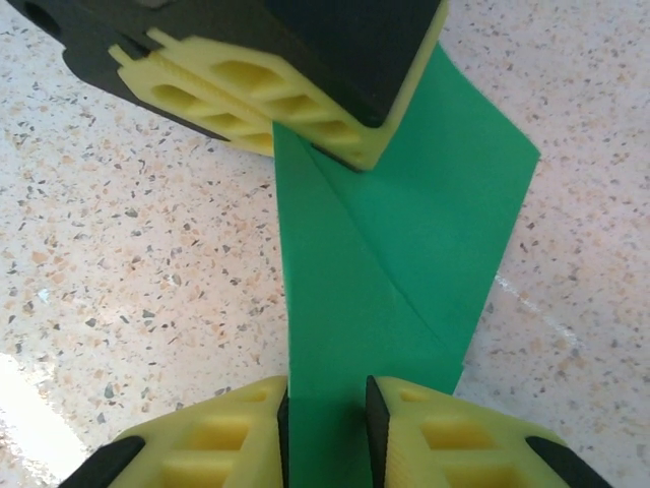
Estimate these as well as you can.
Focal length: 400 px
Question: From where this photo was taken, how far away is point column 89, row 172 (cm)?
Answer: 14.7 cm, roughly.

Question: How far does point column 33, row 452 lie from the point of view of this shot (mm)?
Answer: I'd say 116 mm.

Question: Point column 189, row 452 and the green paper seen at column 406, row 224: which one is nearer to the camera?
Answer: Should be point column 189, row 452.

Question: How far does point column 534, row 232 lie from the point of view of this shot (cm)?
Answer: 15.4 cm, roughly.

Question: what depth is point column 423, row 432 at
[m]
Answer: That's 0.067 m.

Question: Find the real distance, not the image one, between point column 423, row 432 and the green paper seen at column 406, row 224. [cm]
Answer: Looks like 8.6 cm.

